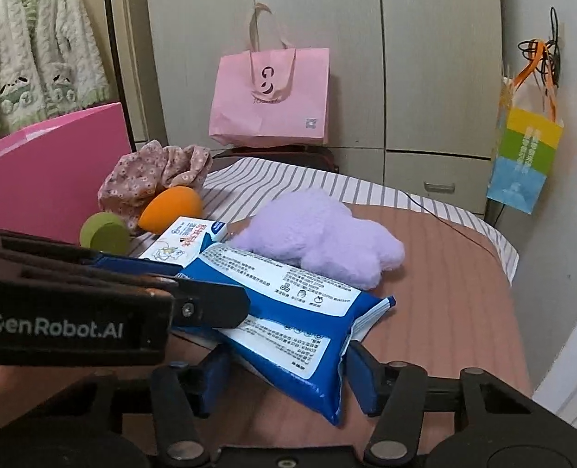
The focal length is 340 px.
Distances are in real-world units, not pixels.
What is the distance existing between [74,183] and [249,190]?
17.3 cm

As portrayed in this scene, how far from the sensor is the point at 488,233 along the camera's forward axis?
284mm

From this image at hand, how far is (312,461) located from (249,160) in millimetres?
428

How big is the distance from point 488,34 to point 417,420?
1.04 metres

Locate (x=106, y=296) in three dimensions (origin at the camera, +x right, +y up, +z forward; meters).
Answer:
(-0.043, -0.014, 0.074)

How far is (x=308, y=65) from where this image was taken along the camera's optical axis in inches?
31.96

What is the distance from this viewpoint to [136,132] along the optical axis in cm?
122.1

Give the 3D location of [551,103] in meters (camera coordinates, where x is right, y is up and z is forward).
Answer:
(0.471, 0.255, 0.462)

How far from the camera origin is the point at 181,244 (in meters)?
0.23

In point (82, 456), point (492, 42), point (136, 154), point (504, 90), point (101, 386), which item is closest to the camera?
point (82, 456)

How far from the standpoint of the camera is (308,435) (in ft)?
0.41

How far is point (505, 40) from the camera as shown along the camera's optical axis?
745 mm

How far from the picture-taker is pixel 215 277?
17.8 centimetres

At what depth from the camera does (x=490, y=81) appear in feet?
2.60

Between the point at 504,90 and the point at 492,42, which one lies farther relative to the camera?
the point at 492,42

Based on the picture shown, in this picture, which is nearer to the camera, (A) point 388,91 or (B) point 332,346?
(B) point 332,346

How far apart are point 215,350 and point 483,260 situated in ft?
0.68

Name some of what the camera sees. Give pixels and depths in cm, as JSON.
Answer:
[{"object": "blue wet-wipe pack", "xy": [281, 311], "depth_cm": 14.8}, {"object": "orange sponge", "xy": [170, 214], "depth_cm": 26.0}, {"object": "colourful bag", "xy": [522, 159], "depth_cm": 50.5}, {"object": "striped cloth", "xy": [281, 182], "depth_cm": 36.7}, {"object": "floral cloth", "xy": [152, 173], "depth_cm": 26.2}, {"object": "brown table", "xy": [443, 307], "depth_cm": 19.0}]
